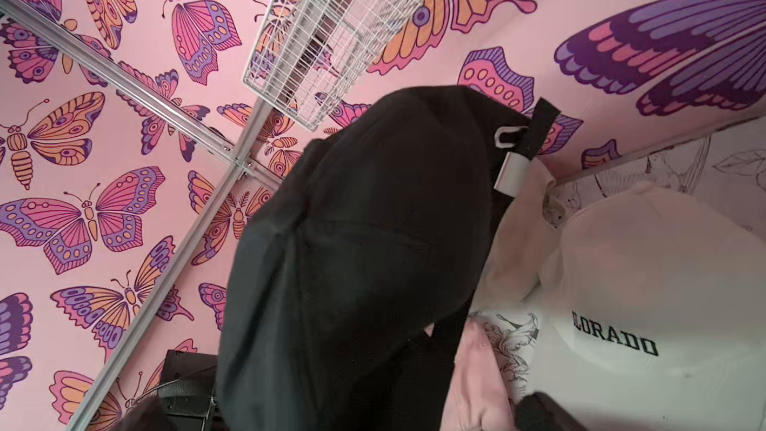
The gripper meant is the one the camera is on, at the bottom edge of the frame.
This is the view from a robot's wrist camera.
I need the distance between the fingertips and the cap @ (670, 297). approx. 10.9 inches
